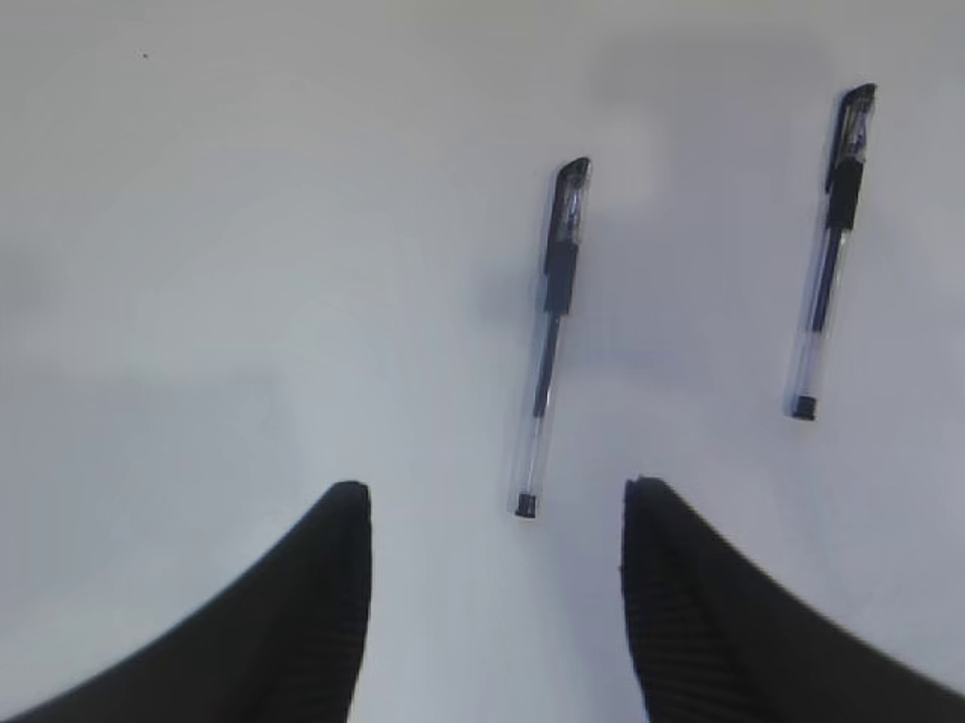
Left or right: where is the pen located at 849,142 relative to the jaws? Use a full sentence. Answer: The side of the gripper that the pen located at 849,142 is on is the right.
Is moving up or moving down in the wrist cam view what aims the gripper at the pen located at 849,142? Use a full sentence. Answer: In the camera picture, the jaws need to travel toward the pen located at 849,142 by going up.
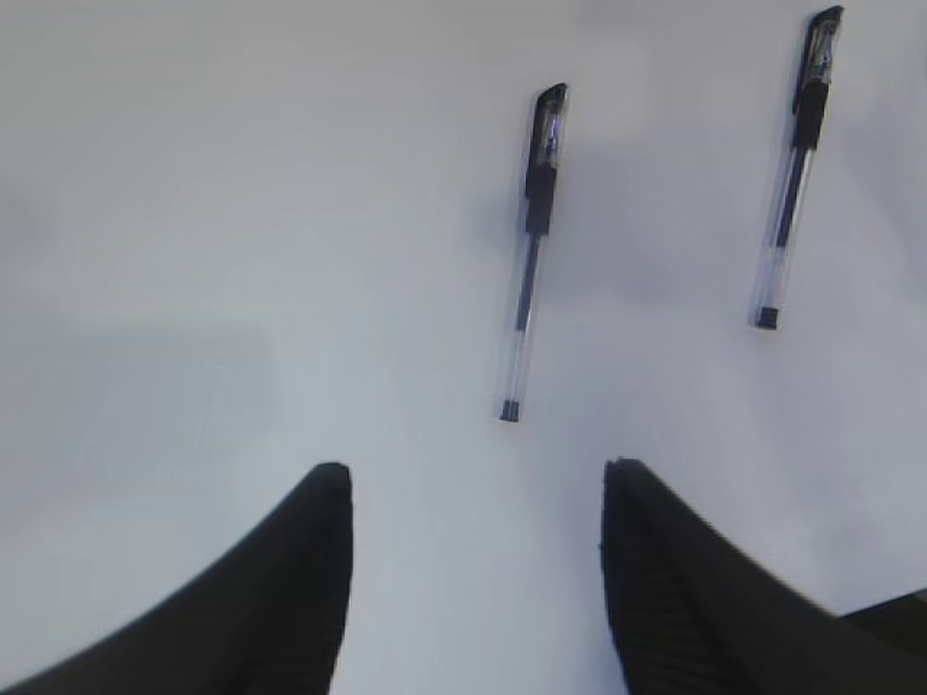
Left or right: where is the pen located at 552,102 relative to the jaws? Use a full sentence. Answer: The side of the gripper that the pen located at 552,102 is on is the right.
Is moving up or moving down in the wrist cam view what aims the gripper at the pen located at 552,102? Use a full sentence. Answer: In the camera picture, the jaws need to travel toward the pen located at 552,102 by going up.
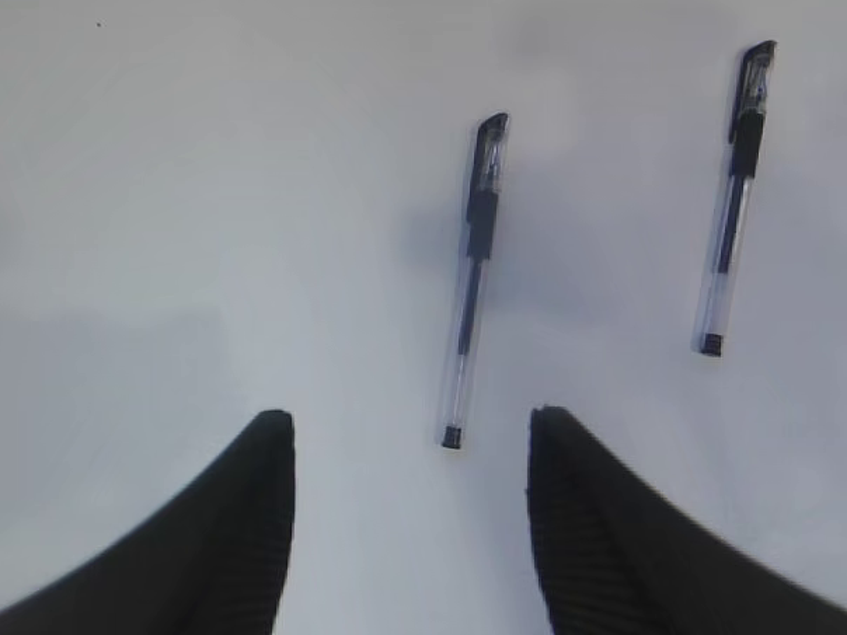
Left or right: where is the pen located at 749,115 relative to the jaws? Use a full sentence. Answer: The side of the gripper that the pen located at 749,115 is on is the right.
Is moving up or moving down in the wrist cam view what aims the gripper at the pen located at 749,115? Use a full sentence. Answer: In the camera picture, the jaws need to travel toward the pen located at 749,115 by going up.
